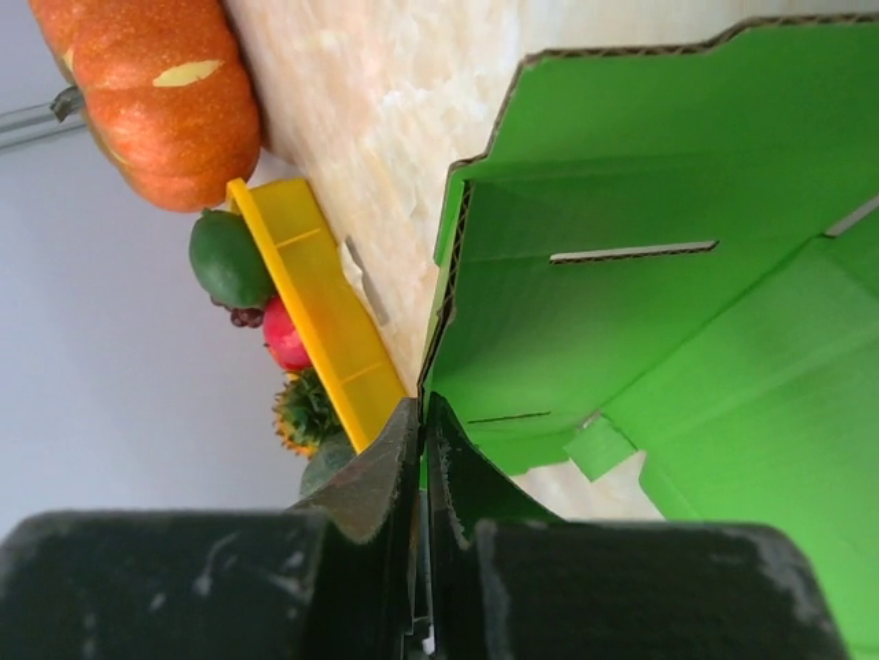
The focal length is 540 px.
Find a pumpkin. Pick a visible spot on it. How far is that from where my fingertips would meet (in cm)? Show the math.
Where the fingertips would meet: pixel (425, 407), depth ≈ 14.9 cm
Pumpkin: pixel (154, 65), depth ≈ 39.3 cm
Forward = object depth − fingertip depth = 39.3 − 14.9 = 24.4 cm
Right of the fingertips ≈ -20.7 cm
Down from the fingertips ≈ -21.9 cm
Straight-line distance = √(forward² + right² + down²) = √(24.4² + (-20.7)² + (-21.9)²) = 38.8 cm
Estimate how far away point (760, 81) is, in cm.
8.3
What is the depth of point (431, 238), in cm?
30.2
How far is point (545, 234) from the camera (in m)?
0.108
